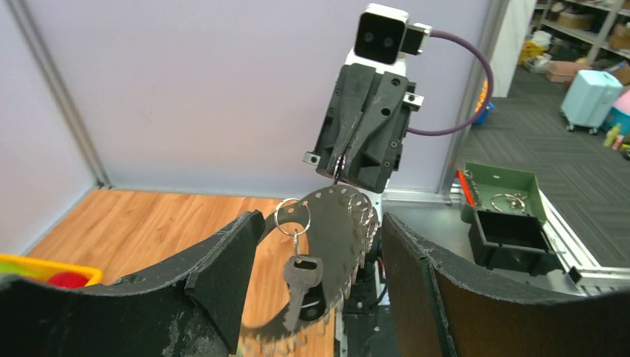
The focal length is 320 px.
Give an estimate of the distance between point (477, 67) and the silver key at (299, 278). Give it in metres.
0.690 m
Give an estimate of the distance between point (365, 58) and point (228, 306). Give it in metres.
0.259 m
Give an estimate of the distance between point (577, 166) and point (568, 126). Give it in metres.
0.794 m
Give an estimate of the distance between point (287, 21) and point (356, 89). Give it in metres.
0.515 m
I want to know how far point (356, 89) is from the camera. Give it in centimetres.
26.5 cm
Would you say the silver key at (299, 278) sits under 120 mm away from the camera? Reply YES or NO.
NO
